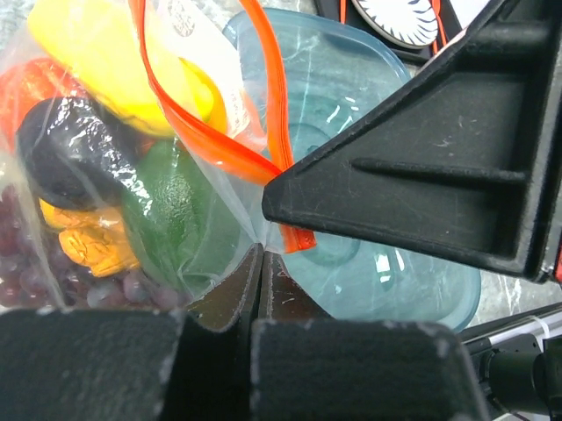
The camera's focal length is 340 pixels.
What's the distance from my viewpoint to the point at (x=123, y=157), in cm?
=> 18.4
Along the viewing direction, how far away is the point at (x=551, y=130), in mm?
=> 81
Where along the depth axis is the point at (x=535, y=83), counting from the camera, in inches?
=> 3.6
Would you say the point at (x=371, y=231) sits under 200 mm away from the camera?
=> Yes.
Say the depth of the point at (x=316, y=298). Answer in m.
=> 0.356
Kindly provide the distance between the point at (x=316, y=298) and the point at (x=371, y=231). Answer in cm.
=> 26.6
